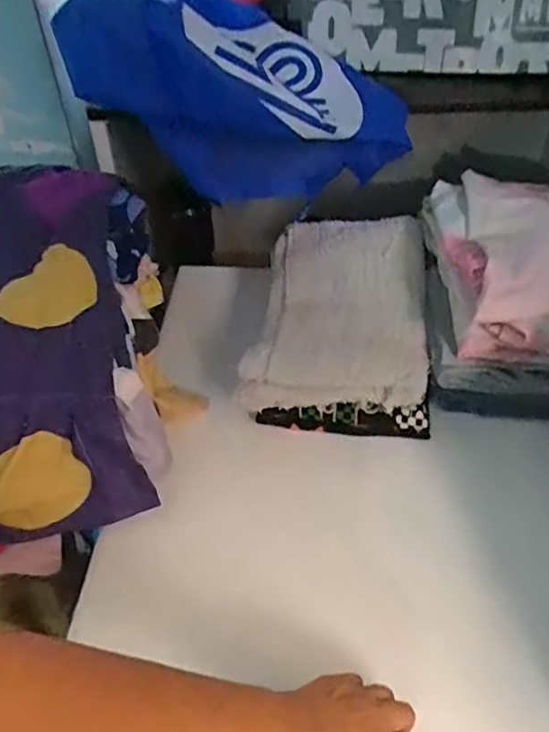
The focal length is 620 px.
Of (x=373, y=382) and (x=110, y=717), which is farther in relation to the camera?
(x=373, y=382)

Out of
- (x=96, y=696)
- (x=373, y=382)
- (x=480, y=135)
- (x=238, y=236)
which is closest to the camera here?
(x=96, y=696)

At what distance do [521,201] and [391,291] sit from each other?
0.193 meters

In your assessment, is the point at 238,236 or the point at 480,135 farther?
the point at 480,135

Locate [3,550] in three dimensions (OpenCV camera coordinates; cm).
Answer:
(-26.5, 18.0, 60.7)

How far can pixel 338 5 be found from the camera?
2.686 ft

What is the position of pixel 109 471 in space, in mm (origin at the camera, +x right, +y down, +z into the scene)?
(-161, 103, 603)

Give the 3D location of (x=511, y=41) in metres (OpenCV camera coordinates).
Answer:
(0.321, -0.438, 0.825)

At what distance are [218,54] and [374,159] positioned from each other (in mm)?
262

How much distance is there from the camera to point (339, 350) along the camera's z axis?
681 mm

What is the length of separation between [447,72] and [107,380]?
2.101ft

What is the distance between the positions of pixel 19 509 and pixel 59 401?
0.109m

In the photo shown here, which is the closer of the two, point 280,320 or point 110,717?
point 110,717

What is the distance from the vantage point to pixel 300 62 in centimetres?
76.7

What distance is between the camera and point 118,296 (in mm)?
630

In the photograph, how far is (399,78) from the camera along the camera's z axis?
868mm

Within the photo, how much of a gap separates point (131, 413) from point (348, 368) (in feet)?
0.759

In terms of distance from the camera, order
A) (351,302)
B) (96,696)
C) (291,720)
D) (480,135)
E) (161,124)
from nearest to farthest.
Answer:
1. (96,696)
2. (291,720)
3. (351,302)
4. (161,124)
5. (480,135)

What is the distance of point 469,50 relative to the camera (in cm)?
83.5

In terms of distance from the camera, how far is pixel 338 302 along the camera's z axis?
71.6 cm

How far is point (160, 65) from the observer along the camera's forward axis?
0.737 meters

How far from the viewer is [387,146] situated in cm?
83.5

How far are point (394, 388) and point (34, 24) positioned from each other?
914 mm
